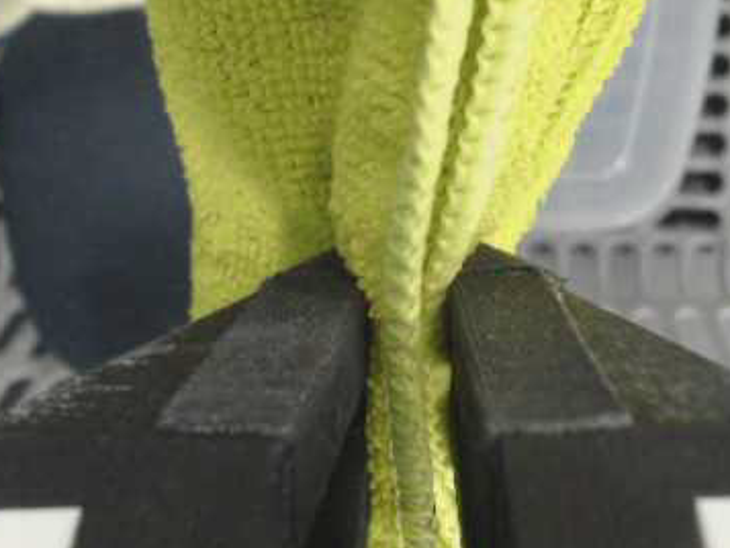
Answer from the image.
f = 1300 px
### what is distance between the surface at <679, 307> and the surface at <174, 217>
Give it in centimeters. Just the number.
17.5

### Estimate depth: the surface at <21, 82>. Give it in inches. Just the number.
13.6

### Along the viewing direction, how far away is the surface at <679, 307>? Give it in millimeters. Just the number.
432

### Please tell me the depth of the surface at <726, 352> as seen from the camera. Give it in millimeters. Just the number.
417

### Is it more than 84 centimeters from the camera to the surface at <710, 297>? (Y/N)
N.

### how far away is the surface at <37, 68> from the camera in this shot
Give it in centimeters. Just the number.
34.2

